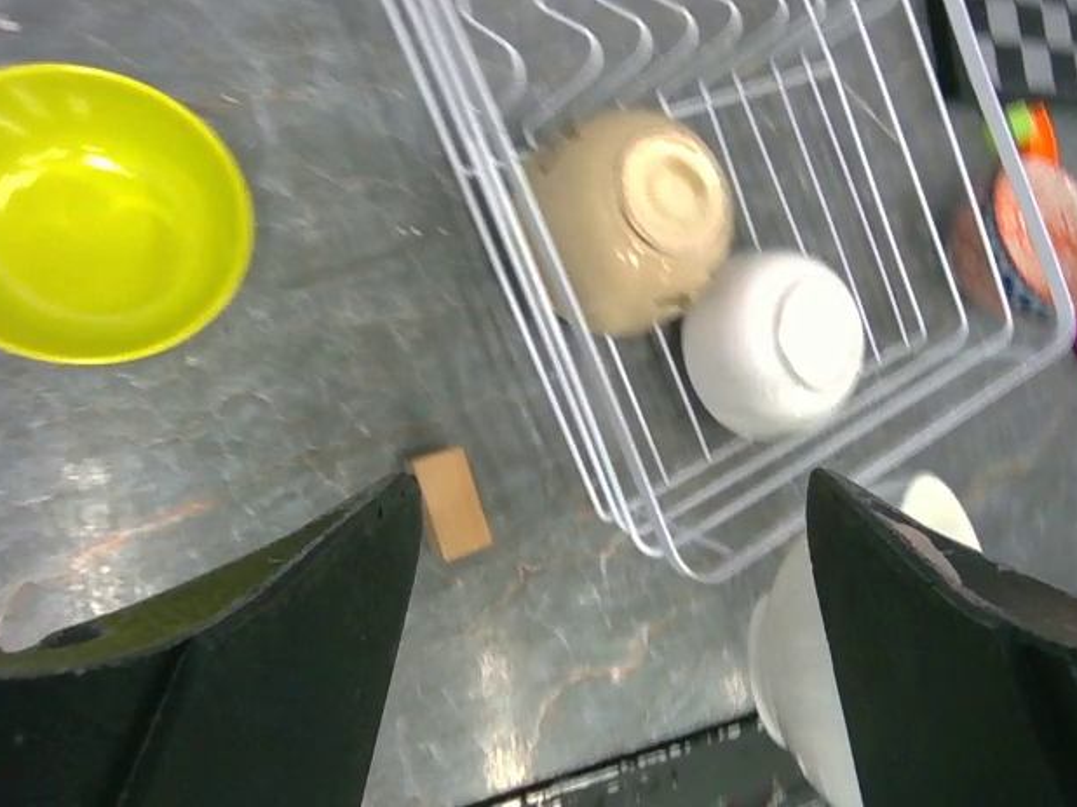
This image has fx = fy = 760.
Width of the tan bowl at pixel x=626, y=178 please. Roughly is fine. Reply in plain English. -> The width of the tan bowl at pixel x=626, y=178 is 9 centimetres.
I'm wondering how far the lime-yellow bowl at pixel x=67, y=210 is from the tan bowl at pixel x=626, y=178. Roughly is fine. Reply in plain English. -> The straight-line distance between the tan bowl at pixel x=626, y=178 and the lime-yellow bowl at pixel x=67, y=210 is 23 centimetres.
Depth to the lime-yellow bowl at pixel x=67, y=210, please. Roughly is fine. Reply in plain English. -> From the lens, the lime-yellow bowl at pixel x=67, y=210 is about 31 centimetres away.
